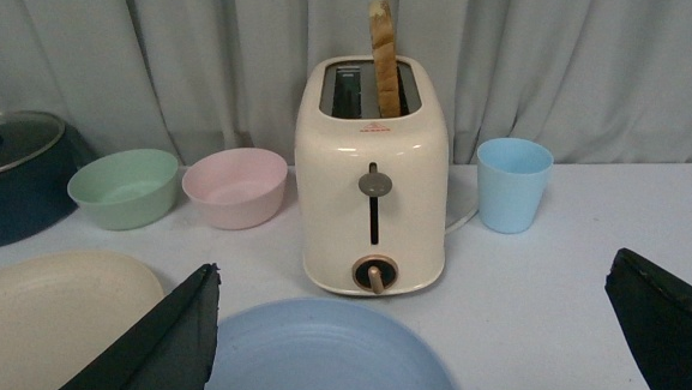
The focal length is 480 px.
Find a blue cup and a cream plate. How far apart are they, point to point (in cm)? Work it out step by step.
Blue cup: at (507, 178), depth ~ 46.4 cm
Cream plate: at (47, 312), depth ~ 41.9 cm
Gap in the image plane ~ 43.7 cm
Depth gap = 46.4 - 41.9 = 4.5 cm
Straight-line distance = sqrt(gap in the image plane**2 + depth gap**2) = sqrt(43.7**2 + 4.5**2) = 43.9 cm
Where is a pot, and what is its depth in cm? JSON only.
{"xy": [23, 162], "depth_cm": 48.7}
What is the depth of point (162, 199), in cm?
53.1
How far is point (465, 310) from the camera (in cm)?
42.0
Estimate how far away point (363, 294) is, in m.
0.41
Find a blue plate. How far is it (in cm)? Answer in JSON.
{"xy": [311, 369], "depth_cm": 36.4}
